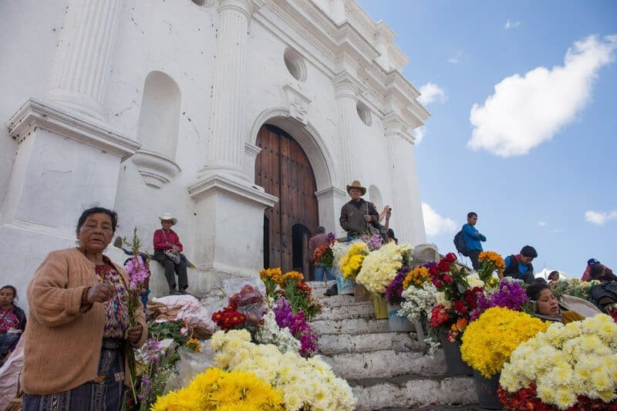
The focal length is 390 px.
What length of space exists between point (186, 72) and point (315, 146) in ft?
14.4

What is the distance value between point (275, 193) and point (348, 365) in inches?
262

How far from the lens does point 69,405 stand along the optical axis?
1982 mm

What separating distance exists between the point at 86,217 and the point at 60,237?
3218 millimetres

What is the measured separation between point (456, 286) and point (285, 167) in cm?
747

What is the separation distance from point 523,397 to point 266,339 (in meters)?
1.96

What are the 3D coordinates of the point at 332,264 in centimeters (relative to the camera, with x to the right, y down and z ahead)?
(44, 105, 701)

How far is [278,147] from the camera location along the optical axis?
430 inches

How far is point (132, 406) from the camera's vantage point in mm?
2379

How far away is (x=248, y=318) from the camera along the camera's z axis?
3.43m

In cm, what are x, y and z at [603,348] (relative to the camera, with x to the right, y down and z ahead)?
(155, 76, 206)

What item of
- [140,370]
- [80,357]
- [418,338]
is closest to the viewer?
[80,357]

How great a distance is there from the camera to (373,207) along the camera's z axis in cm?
768

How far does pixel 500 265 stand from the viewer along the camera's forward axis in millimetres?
4727

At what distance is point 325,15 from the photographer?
40.4 feet

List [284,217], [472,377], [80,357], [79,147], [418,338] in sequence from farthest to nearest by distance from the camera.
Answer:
[284,217]
[79,147]
[418,338]
[472,377]
[80,357]

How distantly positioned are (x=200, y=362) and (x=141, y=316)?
1.23 metres

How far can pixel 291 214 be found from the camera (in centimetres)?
1060

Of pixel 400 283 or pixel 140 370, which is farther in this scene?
pixel 400 283

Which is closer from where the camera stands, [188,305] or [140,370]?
[140,370]

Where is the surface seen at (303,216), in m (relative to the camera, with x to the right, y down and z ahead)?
(-0.14, 0.30, 11.00)

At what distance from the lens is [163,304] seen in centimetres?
427

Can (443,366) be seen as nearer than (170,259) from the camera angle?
Yes
